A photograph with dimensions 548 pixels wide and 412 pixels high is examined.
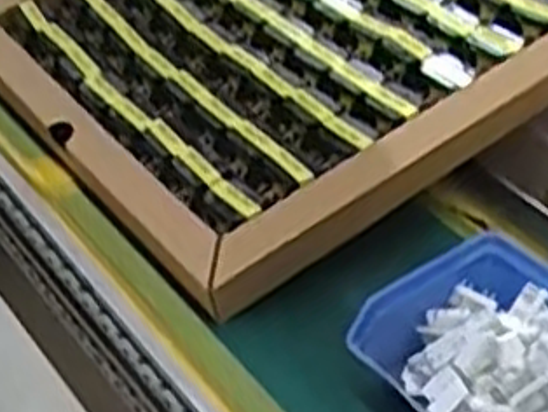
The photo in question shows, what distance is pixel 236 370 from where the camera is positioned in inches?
19.32

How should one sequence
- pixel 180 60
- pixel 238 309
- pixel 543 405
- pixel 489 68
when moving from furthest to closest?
pixel 180 60
pixel 489 68
pixel 238 309
pixel 543 405

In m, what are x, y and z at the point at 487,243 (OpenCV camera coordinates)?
(0.098, 0.017, 0.504)

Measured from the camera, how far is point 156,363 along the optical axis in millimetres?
512

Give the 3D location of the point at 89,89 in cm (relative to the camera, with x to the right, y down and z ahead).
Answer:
(-10.2, -6.4, 60.8)

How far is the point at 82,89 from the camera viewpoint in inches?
23.95

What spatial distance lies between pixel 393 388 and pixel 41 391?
23.8 cm

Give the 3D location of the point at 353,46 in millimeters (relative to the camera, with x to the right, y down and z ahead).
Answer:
(45, -90, 615)

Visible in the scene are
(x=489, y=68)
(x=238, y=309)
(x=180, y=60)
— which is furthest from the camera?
(x=180, y=60)

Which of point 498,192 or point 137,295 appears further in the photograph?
point 498,192

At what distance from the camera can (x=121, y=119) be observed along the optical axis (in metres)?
0.584

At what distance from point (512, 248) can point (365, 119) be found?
4.35 inches

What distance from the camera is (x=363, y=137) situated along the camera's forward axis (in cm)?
55.7

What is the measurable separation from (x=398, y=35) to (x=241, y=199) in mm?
142

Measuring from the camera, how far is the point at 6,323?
687 mm

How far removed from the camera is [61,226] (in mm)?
581

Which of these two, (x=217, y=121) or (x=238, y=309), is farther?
(x=217, y=121)

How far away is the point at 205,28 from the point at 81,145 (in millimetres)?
111

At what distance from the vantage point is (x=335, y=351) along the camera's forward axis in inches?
19.79

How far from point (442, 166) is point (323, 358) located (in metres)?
0.116

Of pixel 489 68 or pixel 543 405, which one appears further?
pixel 489 68

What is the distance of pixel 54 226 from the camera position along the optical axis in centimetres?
57.9

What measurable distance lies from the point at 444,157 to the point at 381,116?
0.135 ft
